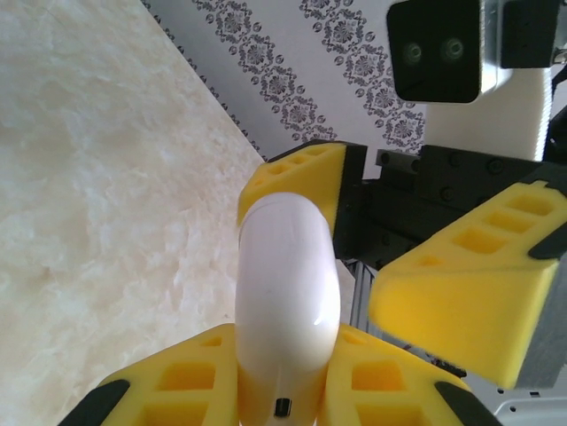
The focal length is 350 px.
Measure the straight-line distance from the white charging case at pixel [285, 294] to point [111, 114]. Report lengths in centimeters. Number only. 37.8
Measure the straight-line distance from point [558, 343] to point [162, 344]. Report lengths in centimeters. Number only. 28.7
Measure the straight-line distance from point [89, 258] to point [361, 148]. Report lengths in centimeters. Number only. 23.8
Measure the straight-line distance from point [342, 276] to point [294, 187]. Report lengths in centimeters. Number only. 49.6
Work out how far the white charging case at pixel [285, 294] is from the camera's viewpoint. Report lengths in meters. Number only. 0.063
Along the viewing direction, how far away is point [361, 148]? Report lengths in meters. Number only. 0.174
